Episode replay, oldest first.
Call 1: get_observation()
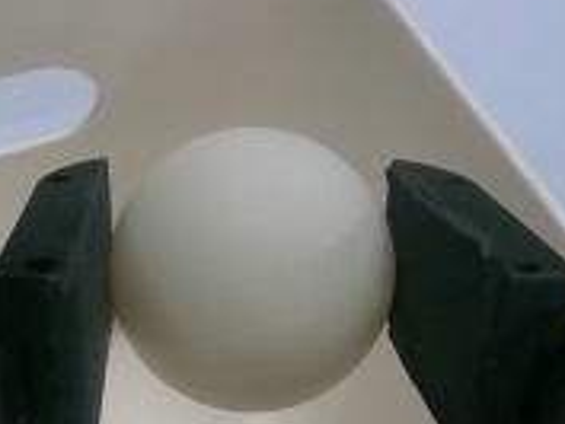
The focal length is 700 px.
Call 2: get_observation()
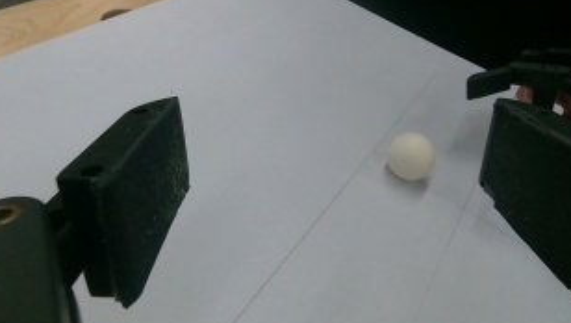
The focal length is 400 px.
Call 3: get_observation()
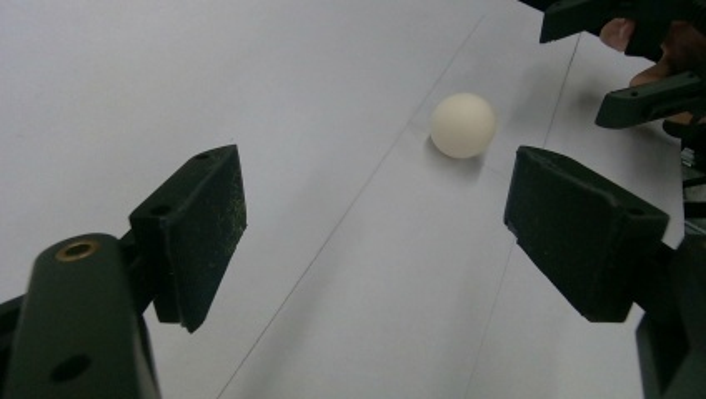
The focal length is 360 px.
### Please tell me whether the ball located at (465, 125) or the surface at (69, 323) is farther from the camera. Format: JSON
{"result": "ball located at (465, 125)"}

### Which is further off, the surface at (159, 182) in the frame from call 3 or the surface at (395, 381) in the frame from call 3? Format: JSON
{"result": "surface at (159, 182) in the frame from call 3"}

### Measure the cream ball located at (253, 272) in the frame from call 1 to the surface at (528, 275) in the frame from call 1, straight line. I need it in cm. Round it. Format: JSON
{"result_cm": 4}

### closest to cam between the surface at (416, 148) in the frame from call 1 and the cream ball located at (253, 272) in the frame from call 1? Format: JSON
{"result": "cream ball located at (253, 272) in the frame from call 1"}

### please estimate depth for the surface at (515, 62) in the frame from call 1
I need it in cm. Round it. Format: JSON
{"result_cm": 35}

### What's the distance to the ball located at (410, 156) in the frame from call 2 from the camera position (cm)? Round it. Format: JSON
{"result_cm": 32}

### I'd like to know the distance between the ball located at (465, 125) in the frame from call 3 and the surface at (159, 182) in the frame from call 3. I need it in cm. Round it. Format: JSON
{"result_cm": 17}

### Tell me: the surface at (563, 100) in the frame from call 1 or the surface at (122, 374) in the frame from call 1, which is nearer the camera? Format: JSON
{"result": "surface at (122, 374) in the frame from call 1"}

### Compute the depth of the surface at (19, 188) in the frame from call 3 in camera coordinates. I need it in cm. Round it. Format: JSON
{"result_cm": 17}

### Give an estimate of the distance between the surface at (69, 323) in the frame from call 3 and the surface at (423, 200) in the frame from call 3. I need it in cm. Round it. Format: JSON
{"result_cm": 19}

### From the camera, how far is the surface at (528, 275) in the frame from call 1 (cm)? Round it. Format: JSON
{"result_cm": 8}

